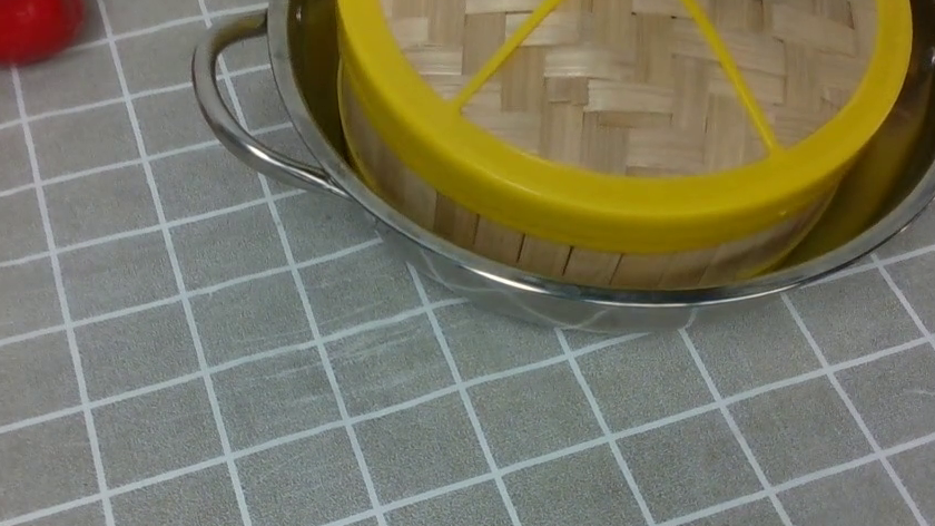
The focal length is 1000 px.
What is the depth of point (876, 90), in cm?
36.5
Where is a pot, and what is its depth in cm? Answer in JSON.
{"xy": [901, 173], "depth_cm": 38.3}
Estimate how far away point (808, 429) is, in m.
0.39
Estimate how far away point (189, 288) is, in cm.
41.9
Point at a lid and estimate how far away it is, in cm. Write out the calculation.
Pixel: (633, 104)
Opposite edges: (363, 108), (889, 108)
Size in pixels = 889 - 363 = 526 px
Real size ~ 19.0 cm
Distance = focal length * real size / size in pixels = 1000 * 19.0 / 526 = 36.1 cm
